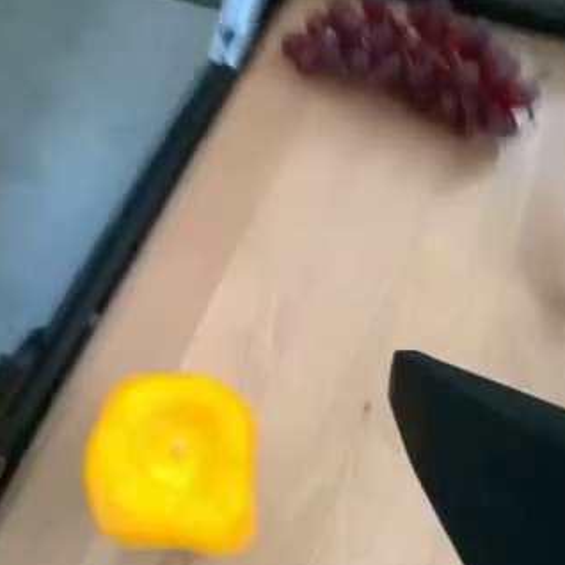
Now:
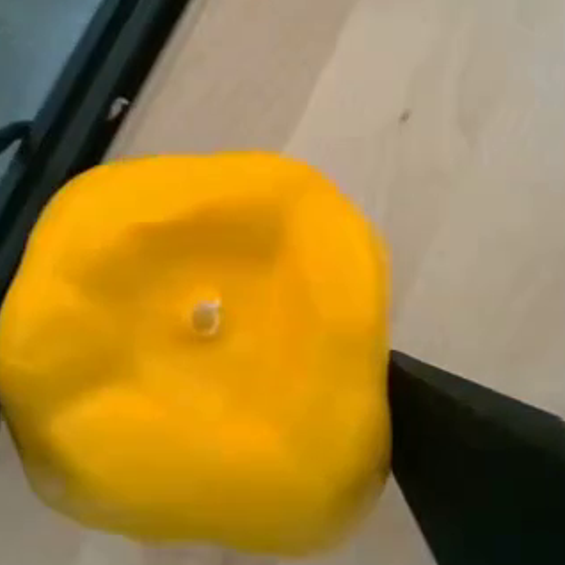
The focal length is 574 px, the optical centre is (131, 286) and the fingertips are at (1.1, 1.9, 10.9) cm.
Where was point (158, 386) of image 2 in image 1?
[158, 477]
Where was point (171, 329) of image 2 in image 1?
[163, 453]
